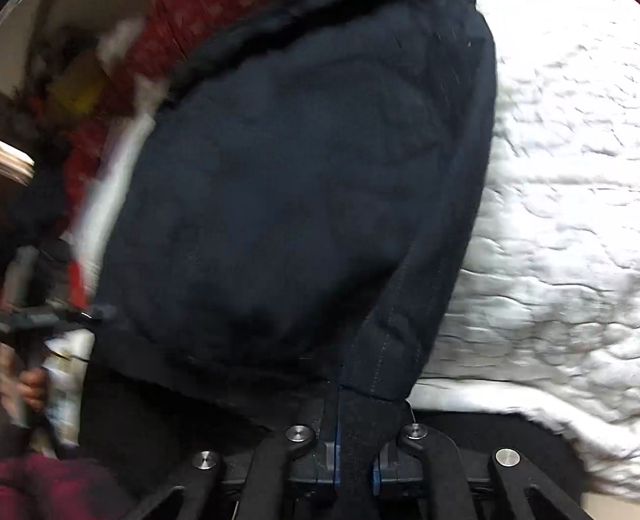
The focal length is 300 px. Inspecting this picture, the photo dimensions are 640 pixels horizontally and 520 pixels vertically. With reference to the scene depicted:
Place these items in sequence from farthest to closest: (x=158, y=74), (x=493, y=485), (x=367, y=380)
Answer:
(x=158, y=74), (x=367, y=380), (x=493, y=485)

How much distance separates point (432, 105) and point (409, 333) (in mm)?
125

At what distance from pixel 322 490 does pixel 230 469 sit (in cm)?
2.6

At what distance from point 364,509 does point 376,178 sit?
14.2 centimetres

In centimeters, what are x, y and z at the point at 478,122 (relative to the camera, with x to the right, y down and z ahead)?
(7.0, -6.5, 11.6)

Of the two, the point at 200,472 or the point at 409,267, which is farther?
the point at 409,267

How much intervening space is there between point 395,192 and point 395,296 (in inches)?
2.27

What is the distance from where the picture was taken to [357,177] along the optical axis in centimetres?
15.4

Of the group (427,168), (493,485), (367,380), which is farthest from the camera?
(427,168)

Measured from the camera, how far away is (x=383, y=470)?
2.63 inches

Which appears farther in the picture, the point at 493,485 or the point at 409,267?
the point at 409,267

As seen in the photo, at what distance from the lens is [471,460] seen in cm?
6.3

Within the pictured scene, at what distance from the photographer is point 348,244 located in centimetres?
14.3

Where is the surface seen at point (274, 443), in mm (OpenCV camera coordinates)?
(-14, 51, 74)

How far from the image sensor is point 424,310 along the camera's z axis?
0.108 m

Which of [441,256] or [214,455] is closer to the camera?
[214,455]

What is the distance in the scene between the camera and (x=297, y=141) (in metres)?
0.181

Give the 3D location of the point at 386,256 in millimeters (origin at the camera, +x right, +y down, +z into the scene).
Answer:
(30, -2, 136)

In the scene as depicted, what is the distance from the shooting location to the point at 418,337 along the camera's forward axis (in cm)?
10.6

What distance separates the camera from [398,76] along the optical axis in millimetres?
161

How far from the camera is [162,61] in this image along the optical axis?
0.628 metres

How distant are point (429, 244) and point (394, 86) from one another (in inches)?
4.44

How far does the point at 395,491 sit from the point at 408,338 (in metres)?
0.057
